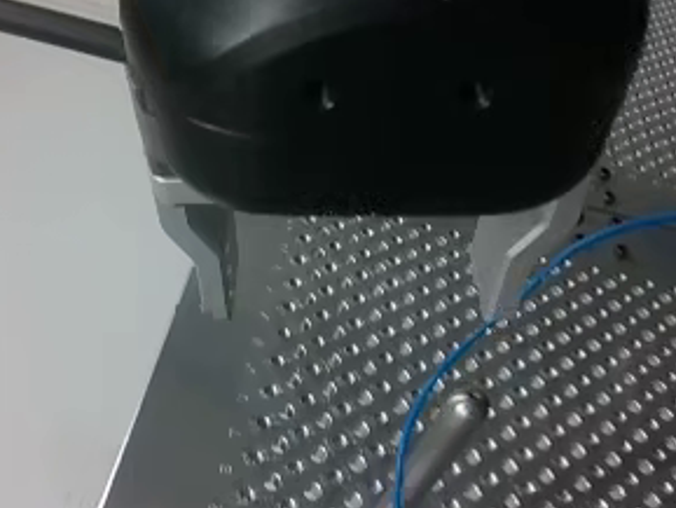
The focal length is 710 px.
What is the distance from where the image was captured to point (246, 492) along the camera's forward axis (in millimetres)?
332

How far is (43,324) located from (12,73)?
26.6cm

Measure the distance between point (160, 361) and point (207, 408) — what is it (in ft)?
0.12

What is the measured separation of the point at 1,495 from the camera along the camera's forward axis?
310mm

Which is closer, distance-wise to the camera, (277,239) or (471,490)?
(471,490)

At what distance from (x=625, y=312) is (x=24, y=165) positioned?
416mm

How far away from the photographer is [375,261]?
1.505 feet

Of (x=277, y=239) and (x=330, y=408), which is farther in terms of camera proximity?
(x=277, y=239)

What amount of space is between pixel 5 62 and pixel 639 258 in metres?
0.51

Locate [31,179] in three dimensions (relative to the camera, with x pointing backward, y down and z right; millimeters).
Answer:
(-470, -50, -205)

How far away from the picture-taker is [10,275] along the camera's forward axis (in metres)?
0.40

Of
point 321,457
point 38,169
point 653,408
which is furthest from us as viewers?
point 38,169

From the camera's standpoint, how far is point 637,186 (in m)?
0.59

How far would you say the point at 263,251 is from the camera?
44.1cm

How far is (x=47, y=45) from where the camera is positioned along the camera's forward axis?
1.953ft

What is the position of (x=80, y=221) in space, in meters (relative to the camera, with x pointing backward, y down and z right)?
(-0.451, -0.021, -0.165)

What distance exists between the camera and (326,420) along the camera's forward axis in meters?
0.37

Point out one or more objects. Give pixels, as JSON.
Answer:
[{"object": "blue cable", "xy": [452, 359]}]
